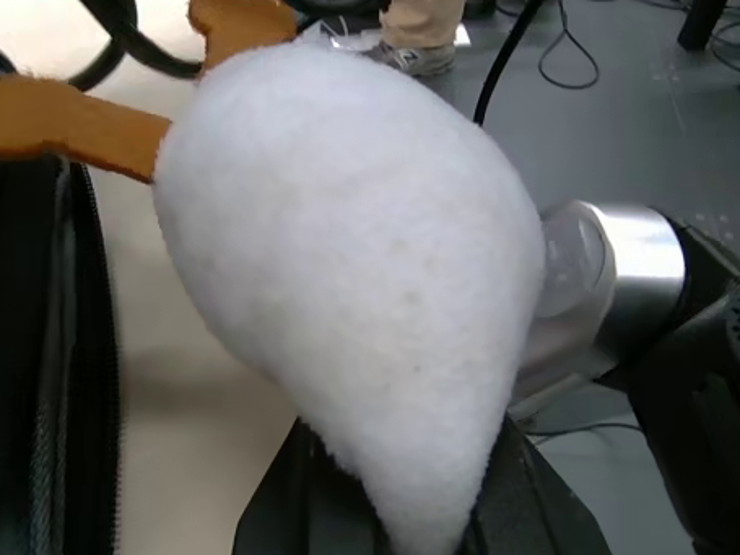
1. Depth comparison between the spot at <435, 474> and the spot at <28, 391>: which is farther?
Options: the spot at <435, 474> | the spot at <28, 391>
the spot at <28, 391>
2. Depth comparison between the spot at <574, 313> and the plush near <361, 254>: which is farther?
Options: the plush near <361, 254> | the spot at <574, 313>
the spot at <574, 313>
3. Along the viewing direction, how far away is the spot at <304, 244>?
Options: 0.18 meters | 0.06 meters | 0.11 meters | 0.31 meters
0.06 meters
